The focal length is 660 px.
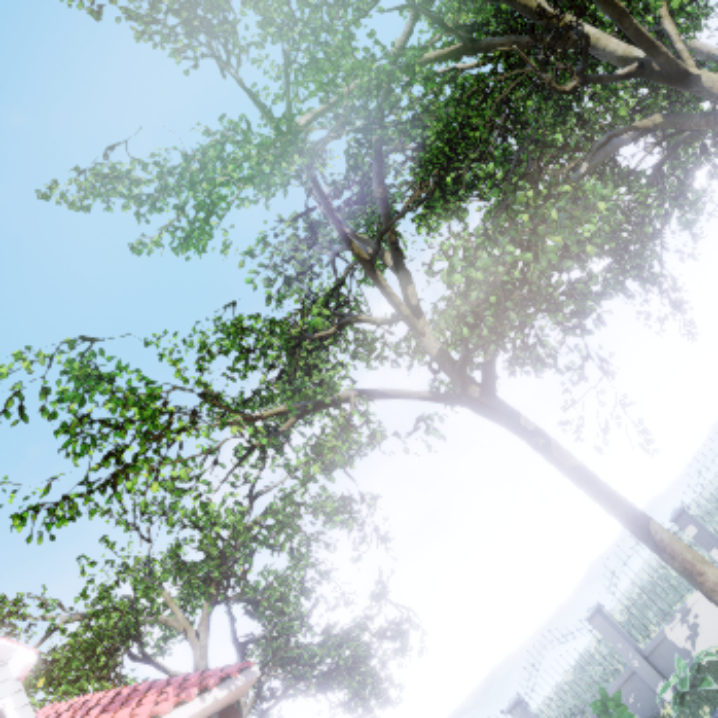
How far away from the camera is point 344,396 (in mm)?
14360

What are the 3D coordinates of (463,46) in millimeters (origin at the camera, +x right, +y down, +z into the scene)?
(2287, -6837, 13161)

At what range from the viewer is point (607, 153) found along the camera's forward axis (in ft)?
42.3

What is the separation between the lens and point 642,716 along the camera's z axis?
16.8m

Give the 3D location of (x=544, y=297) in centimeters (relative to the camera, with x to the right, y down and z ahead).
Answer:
(383, -140, 1331)

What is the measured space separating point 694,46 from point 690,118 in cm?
2444

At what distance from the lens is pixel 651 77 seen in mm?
11480

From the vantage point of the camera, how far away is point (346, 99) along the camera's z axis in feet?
42.0

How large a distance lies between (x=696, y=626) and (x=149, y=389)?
44.0 feet

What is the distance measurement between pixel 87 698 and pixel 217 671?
12.9 feet

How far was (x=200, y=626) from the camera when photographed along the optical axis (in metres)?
22.7

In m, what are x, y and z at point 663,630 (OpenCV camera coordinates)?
(7.20, 6.09, 16.49)

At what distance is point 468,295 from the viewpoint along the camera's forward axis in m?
12.1

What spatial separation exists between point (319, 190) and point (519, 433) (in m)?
7.47

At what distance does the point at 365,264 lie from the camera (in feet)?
55.0

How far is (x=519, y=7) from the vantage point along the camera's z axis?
12.2 m

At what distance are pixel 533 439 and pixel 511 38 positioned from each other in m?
9.07
